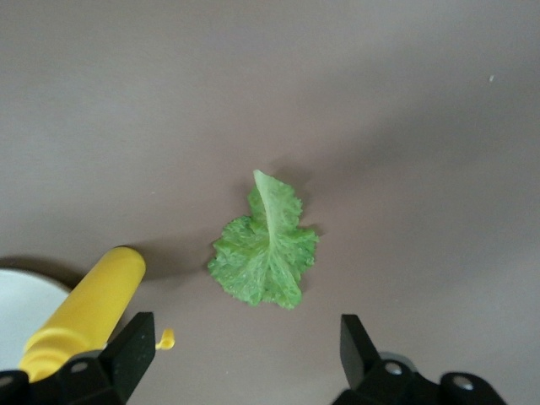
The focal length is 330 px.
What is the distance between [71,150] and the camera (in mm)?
318

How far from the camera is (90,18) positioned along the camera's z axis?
0.28 metres

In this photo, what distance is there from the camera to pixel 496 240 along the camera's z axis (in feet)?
1.29

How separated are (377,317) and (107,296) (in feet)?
1.04

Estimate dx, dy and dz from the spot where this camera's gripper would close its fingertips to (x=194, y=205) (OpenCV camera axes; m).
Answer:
(-0.072, -0.058, 0.184)

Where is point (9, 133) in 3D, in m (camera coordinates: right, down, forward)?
(-0.250, -0.067, 0.309)

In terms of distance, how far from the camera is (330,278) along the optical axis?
39.2cm

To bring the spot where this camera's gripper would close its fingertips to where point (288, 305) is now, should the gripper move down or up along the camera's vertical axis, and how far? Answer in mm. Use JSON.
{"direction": "down", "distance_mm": 59}

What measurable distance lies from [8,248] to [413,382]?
406 millimetres

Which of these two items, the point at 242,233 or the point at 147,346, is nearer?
the point at 147,346

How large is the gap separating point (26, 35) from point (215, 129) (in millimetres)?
180

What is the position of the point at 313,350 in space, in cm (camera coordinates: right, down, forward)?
(5.4, 19.2, 42.5)

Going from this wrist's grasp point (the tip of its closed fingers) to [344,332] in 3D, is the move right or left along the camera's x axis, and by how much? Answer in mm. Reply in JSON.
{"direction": "right", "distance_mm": 42}

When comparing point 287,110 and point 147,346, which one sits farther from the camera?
point 287,110

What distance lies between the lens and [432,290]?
1.347 ft

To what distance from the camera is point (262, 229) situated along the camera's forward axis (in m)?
0.35

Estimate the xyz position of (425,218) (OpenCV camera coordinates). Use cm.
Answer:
(17.8, 1.6, 37.6)

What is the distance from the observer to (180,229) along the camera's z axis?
355mm

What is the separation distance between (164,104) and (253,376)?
1.164 feet

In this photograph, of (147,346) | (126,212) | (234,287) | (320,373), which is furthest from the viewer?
(320,373)

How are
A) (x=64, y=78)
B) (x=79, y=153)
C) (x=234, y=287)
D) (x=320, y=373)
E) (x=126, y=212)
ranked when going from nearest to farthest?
(x=64, y=78) → (x=79, y=153) → (x=126, y=212) → (x=234, y=287) → (x=320, y=373)

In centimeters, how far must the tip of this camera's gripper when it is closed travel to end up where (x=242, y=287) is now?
21.5

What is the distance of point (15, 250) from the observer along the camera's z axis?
34.6cm

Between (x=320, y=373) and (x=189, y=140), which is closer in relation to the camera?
(x=189, y=140)

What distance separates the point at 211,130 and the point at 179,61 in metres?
0.07

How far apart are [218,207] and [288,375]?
255 mm

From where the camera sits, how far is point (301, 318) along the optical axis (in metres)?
0.41
